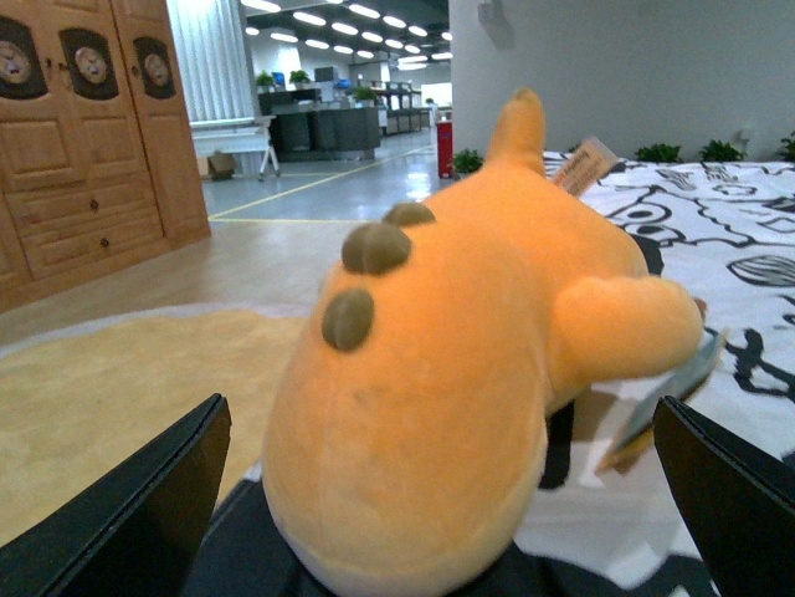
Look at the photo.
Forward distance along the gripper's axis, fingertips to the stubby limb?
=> 0.079 meters more.
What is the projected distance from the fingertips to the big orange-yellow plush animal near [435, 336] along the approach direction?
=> Around 0.046 meters to go.
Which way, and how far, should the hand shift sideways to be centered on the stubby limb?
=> Something like 0.075 meters right.
